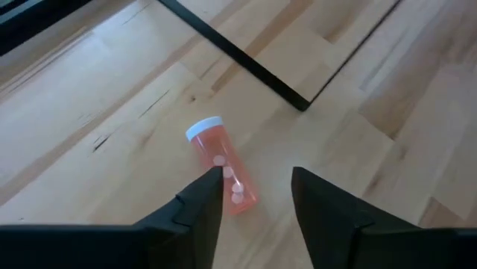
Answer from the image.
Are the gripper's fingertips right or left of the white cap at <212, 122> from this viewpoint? right
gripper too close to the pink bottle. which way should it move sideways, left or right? right
